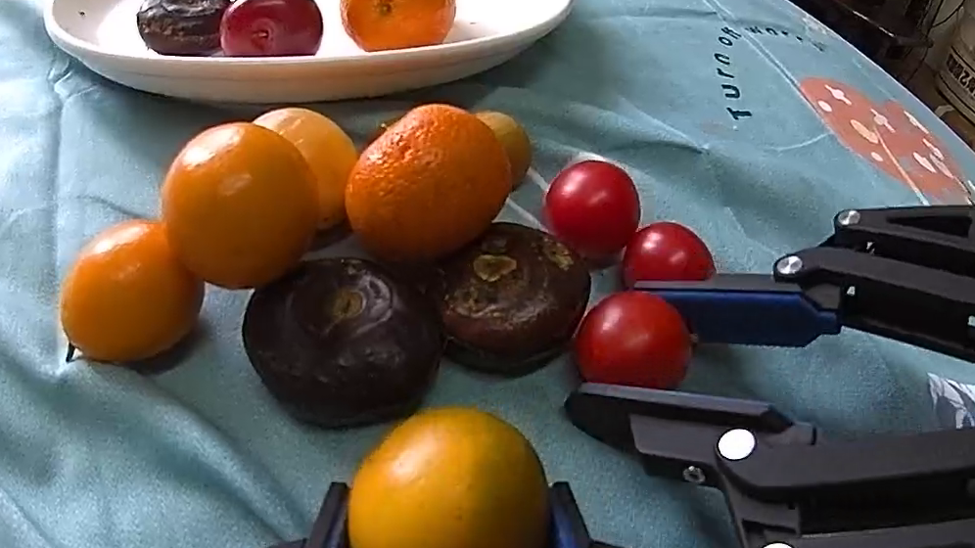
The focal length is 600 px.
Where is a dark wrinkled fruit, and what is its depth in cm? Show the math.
Location: (340, 339)
Endpoints: (251, 360), (439, 322)
Size in the image = sqrt((439 - 251)^2 + (360 - 322)^2) = 192 px
True size ≈ 4.4 cm
Distance = focal length * true size / size in the image = 600 * 4.4 / 192 = 13.8 cm
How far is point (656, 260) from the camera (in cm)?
15.9
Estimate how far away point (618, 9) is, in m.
0.286
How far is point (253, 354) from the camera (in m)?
0.132
